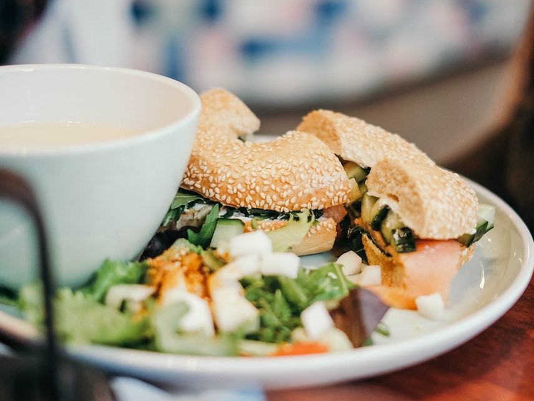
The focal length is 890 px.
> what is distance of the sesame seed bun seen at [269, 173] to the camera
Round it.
0.50 meters
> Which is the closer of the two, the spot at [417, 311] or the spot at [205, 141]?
The spot at [417, 311]
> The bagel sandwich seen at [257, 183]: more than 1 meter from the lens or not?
Nope
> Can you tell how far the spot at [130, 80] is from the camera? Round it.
0.47 meters
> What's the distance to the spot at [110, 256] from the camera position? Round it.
0.42 meters
